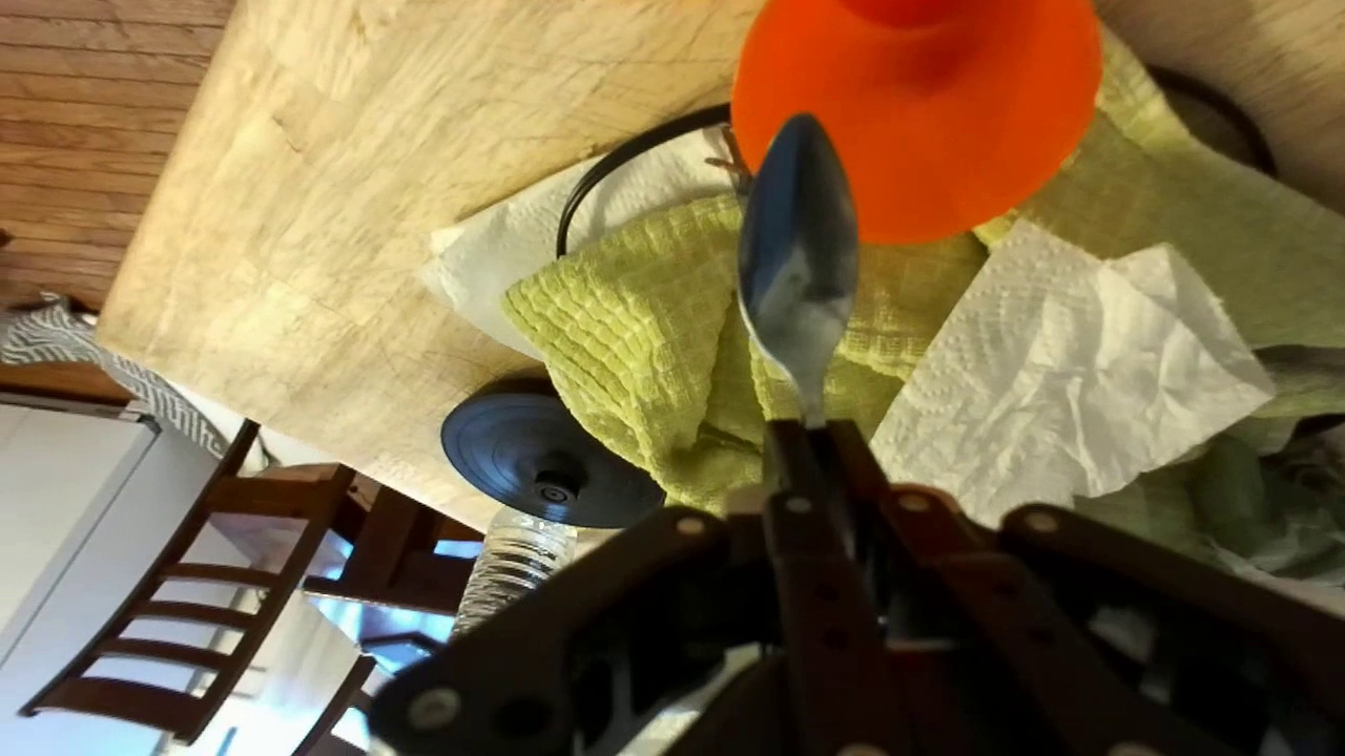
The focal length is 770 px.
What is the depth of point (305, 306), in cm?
40.8
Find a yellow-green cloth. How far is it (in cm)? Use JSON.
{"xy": [623, 311], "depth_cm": 30.0}
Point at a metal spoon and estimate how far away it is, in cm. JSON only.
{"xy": [801, 237], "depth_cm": 15.0}
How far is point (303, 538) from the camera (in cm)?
172.3
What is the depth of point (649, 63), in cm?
26.5
